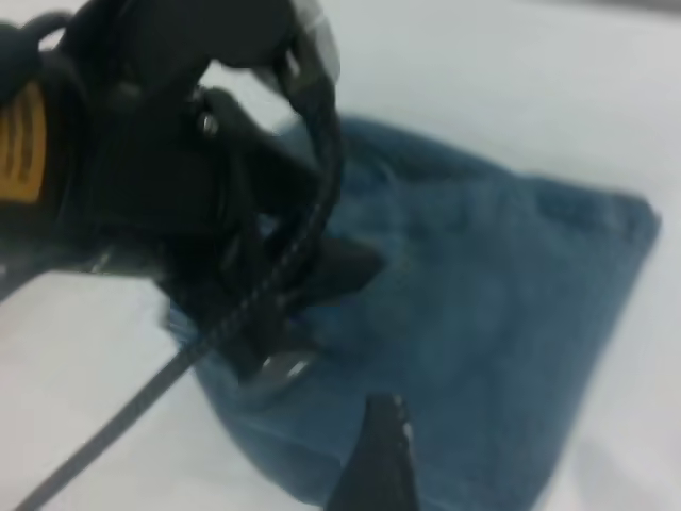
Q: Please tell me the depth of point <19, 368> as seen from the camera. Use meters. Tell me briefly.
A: 0.493 meters or so.
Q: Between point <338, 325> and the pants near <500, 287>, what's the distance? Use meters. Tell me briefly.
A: Just about 0.094 meters.
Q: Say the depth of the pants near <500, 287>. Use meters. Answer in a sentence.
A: I'd estimate 0.346 meters.
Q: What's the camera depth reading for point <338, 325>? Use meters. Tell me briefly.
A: About 0.376 meters from the camera.
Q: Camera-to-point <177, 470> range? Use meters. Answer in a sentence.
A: Point <177, 470> sits about 0.418 meters away.
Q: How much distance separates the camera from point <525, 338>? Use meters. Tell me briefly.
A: Estimated at 0.335 meters.
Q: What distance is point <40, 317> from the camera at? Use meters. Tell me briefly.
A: Roughly 0.499 meters.
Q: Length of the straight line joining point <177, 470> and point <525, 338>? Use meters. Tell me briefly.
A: About 0.235 meters.
